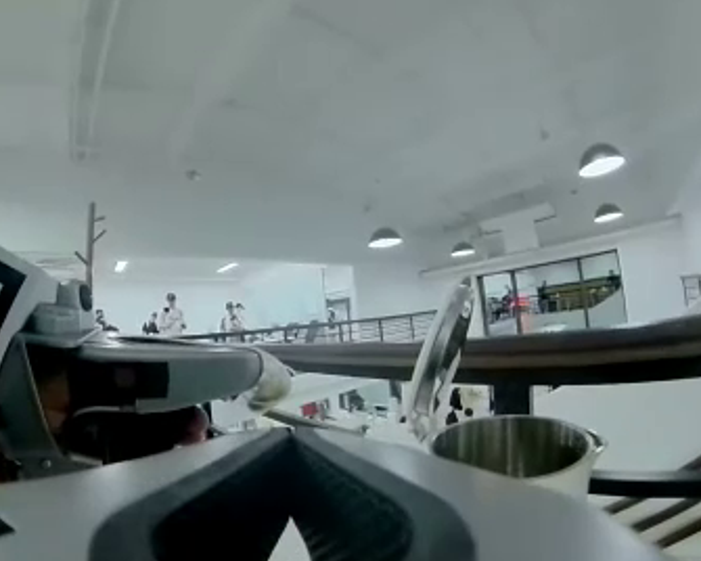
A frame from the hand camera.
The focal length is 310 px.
Measured from the camera, pixel (82, 114) is 2.33 m away.
Checking pixel (204, 118) against pixel (342, 300), the one with less depth is pixel (204, 118).
A straight line from pixel (42, 178) to pixel (103, 70) would be 2.06 m long.
Comparing pixel (42, 178) and pixel (103, 70), the more distant object is pixel (42, 178).
In camera coordinates, pixel (260, 84) has a depth of 2.86 m.
The 3D distance between pixel (82, 114) and pixel (342, 300) comes to 4.90 m.
